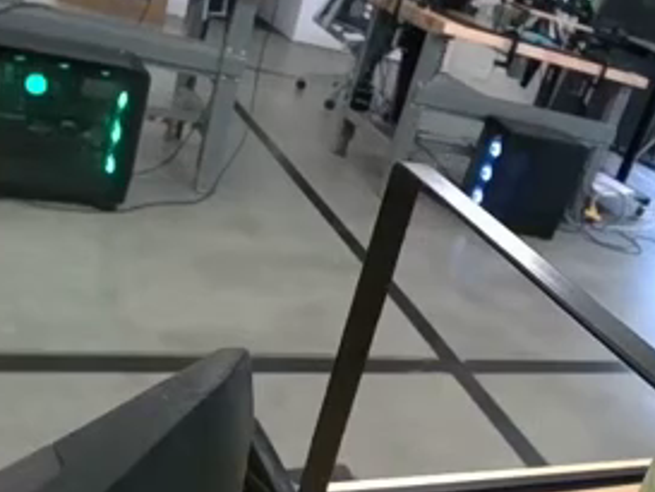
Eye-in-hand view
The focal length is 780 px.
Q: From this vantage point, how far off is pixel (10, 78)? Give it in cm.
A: Approximately 231.9 centimeters
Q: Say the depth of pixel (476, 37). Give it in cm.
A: Approximately 310.1 centimeters
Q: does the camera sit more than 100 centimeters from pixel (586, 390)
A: Yes
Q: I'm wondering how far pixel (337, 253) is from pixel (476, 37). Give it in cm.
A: Approximately 108.6 centimeters
